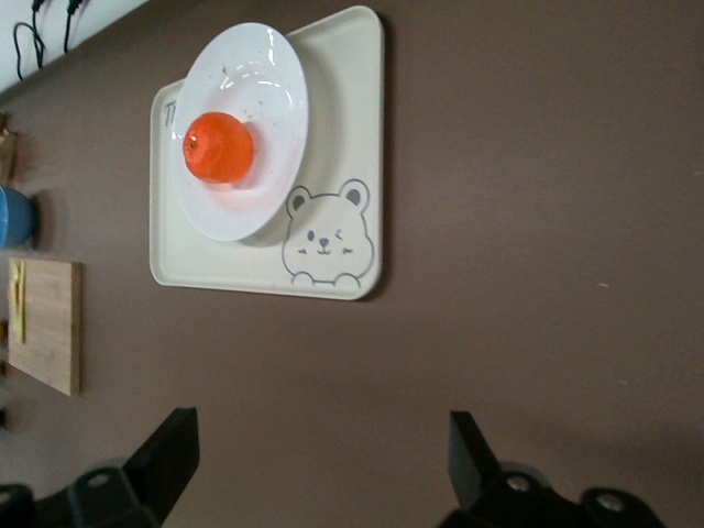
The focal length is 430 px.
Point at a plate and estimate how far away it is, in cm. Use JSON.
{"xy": [245, 76], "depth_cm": 47.7}
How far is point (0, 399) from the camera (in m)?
1.002
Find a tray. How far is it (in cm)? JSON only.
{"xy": [319, 248], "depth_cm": 41.8}
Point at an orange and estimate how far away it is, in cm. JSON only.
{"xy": [218, 147], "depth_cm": 42.5}
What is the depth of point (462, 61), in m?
0.336
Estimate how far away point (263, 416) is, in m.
0.468
